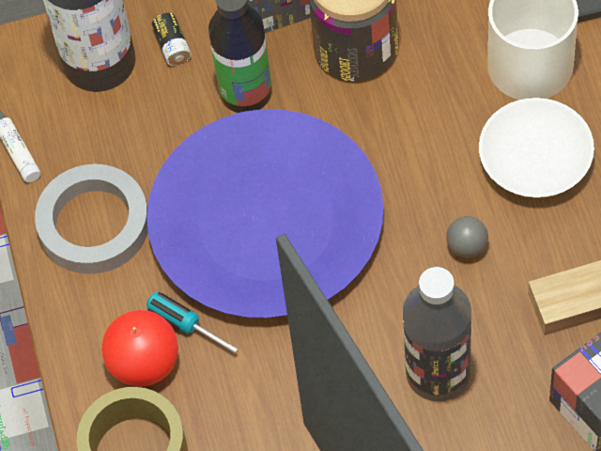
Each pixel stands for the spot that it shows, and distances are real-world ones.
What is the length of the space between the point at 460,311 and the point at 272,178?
32.0 centimetres

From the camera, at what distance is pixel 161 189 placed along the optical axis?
2.23m

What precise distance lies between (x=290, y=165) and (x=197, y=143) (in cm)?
9.6

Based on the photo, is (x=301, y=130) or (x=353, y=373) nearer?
(x=353, y=373)

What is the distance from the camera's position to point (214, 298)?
7.112 feet

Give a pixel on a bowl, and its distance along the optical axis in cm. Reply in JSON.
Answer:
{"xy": [536, 147], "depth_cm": 224.2}

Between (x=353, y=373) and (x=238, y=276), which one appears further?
(x=238, y=276)

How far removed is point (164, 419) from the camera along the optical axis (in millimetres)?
2099

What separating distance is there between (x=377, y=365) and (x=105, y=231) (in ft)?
1.01

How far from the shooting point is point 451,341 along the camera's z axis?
201.3 cm

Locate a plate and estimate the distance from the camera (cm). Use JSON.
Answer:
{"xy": [259, 200], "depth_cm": 223.3}

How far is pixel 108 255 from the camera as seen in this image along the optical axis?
2.19 m

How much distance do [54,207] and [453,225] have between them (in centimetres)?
39.4

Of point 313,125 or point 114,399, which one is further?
point 313,125

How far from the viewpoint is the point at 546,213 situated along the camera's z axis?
221.1 cm

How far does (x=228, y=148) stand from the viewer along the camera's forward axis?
2255 mm

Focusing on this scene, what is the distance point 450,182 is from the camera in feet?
7.33

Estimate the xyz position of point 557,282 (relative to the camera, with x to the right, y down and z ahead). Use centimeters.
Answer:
(24.5, 5.4, 214.6)

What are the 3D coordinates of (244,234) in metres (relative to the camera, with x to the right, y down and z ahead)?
(-0.055, 0.009, 2.216)
